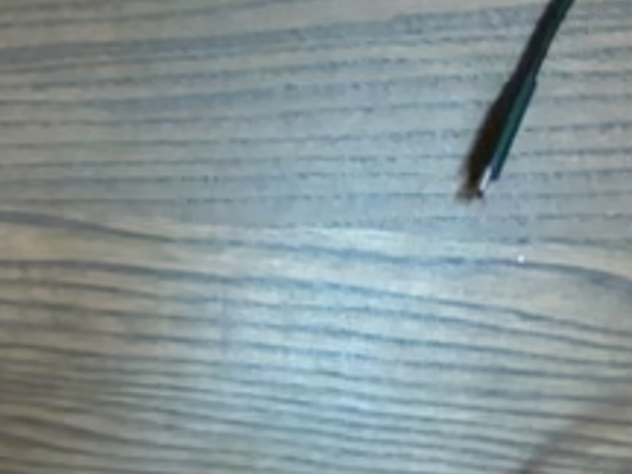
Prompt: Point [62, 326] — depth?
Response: Its depth is about 9.7 in.

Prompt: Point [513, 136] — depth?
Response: Its depth is about 10.6 in.

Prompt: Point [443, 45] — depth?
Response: Its depth is about 10.8 in.

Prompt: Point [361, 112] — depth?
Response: Its depth is about 10.5 in.

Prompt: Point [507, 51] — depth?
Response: Its depth is about 10.9 in.

